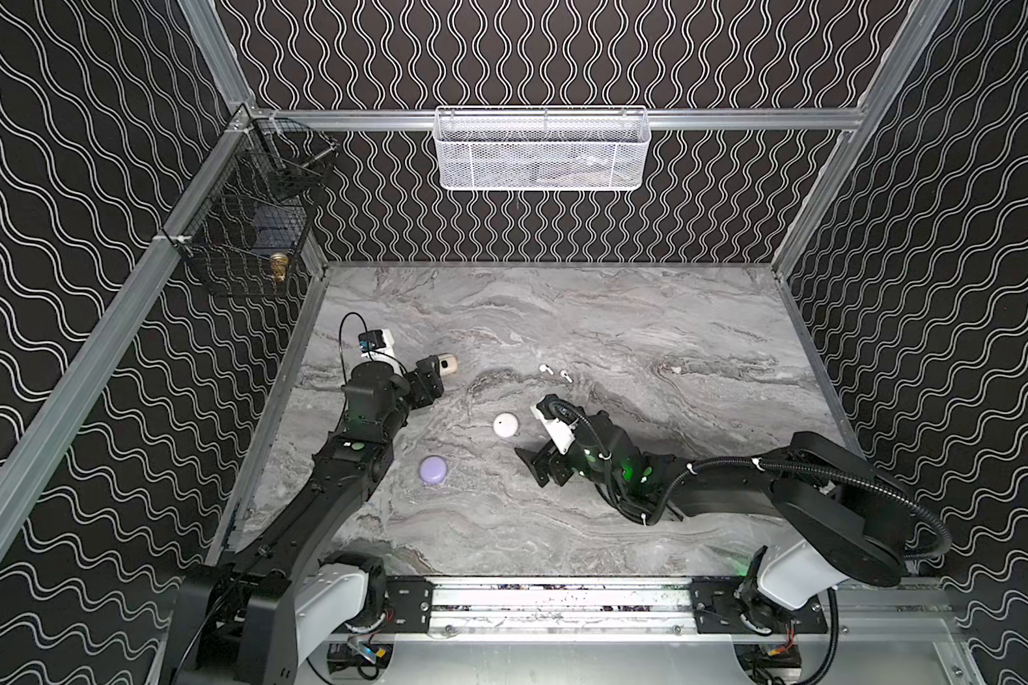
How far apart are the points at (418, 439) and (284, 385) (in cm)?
34.8
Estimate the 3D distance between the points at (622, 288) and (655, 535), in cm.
57.1
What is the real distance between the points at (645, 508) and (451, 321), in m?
0.620
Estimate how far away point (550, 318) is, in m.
1.125
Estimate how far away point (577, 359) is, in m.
1.057
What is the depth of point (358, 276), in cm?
121.2
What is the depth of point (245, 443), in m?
0.963
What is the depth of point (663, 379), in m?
1.026
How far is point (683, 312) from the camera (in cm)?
114.0
